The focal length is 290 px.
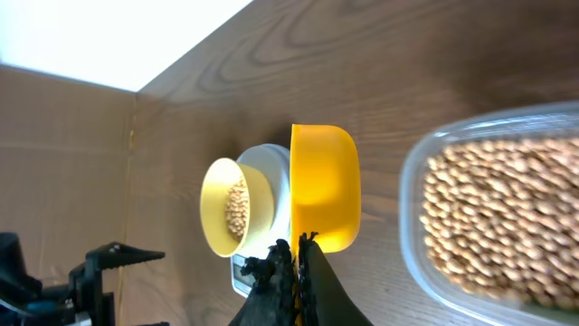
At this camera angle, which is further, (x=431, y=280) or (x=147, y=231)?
(x=147, y=231)

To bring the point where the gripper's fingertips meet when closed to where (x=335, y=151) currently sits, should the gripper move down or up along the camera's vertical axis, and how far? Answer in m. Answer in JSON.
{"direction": "up", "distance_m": 0.039}

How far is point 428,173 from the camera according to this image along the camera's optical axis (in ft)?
0.662

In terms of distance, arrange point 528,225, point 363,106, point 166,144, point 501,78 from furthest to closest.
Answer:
point 166,144, point 363,106, point 501,78, point 528,225

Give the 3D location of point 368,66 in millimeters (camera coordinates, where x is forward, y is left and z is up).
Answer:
(317, -89, 102)

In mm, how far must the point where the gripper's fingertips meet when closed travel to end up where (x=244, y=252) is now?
327

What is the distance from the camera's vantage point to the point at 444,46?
259 mm

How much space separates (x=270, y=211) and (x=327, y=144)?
236 millimetres

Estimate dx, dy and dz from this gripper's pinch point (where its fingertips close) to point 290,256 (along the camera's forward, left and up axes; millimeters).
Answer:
(-5, -1, 6)

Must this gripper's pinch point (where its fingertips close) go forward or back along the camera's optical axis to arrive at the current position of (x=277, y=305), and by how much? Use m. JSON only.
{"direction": "back", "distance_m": 0.033}

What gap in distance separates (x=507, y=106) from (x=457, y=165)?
0.077 m

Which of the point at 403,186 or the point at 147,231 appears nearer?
the point at 403,186

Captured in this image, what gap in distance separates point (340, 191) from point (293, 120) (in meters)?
0.290

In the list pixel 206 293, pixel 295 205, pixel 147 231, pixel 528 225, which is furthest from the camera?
pixel 147 231

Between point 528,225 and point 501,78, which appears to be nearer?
point 528,225

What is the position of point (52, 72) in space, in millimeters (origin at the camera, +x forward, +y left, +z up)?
(873, 706, 266)

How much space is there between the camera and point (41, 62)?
81.2cm

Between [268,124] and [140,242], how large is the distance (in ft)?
2.141

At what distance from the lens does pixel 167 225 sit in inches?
28.03

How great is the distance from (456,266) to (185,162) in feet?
1.925

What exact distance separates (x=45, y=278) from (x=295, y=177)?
3.515 ft

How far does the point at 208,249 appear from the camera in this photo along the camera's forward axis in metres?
0.548

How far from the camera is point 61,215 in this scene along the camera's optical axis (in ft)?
2.868

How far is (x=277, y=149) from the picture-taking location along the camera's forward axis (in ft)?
1.238

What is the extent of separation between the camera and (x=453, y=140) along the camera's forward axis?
18.8 centimetres

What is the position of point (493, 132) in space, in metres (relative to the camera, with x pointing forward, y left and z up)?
(0.174, -0.124, 0.017)

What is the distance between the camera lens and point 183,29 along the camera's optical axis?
0.605 meters
